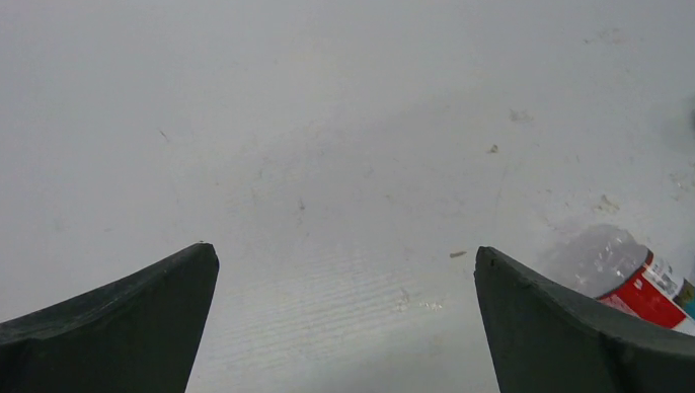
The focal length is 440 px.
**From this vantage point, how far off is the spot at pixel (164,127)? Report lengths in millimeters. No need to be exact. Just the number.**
371

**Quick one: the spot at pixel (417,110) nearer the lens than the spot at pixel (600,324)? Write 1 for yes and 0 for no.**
0

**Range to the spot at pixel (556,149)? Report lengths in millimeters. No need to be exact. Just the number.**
351

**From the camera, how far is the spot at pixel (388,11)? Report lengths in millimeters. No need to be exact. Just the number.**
401

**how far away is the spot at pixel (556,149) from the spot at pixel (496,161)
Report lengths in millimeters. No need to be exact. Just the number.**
51

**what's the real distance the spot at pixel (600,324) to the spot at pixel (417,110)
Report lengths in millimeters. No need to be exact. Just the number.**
303

